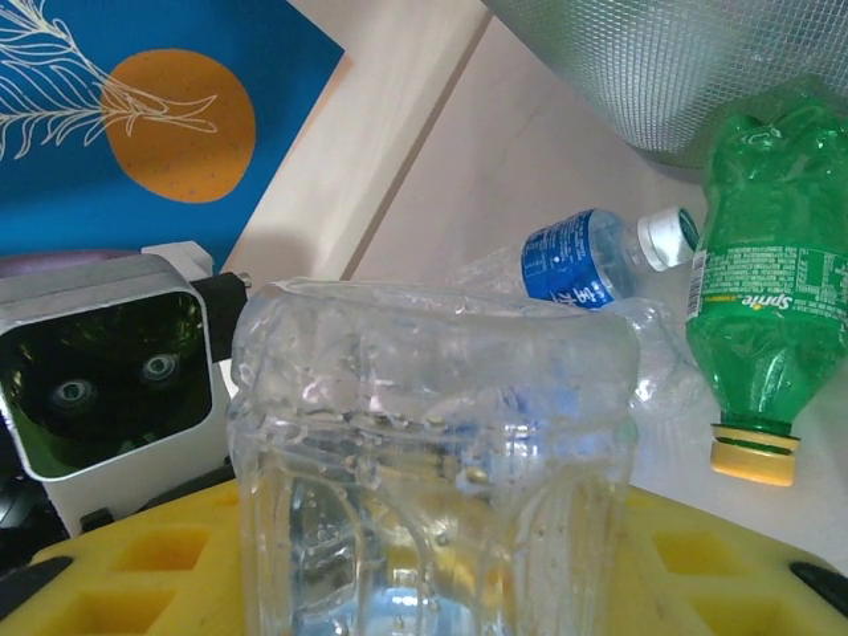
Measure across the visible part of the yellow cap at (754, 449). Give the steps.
Physical size ≈ 1.9 cm
Opposite edges: (749, 479), (757, 432)
Size in the image = √((757 - 749)² + (479 - 432)²) = 48 px
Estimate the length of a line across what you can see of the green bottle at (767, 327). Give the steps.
Physical size ≈ 15.1 cm
Opposite edges: (767, 125), (767, 481)
Size in the image = 481 - 125 = 356 px
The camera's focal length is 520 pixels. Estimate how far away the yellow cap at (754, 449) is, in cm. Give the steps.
Distance from the camera = focal length × physical size / size in the image = 520 × 1.9 / 48 = 20.6 cm
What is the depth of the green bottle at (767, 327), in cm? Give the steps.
Distance from the camera = focal length × physical size / size in the image = 520 × 15.1 / 356 = 22.1 cm
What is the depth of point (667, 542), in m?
0.071
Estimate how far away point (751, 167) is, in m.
0.223
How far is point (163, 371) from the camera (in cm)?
12.9
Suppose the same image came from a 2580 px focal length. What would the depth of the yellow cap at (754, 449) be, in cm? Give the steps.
Distance from the camera = focal length × physical size / size in the image = 2580 × 1.9 / 48 = 102.1 cm
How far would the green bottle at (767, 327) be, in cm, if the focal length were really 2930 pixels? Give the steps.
Distance from the camera = focal length × physical size / size in the image = 2930 × 15.1 / 356 = 124.3 cm
